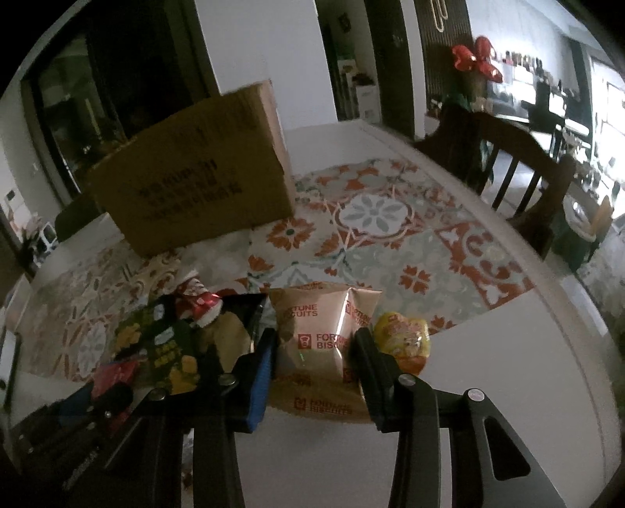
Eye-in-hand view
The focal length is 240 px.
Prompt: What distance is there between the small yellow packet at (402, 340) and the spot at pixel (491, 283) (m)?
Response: About 0.102 m

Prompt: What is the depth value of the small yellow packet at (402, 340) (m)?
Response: About 0.129 m

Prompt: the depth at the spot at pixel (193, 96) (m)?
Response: About 1.012 m

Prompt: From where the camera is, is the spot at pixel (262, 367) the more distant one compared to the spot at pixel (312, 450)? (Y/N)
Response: N

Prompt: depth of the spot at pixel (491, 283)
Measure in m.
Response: About 0.159 m

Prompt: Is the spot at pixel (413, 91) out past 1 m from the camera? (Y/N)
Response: Y

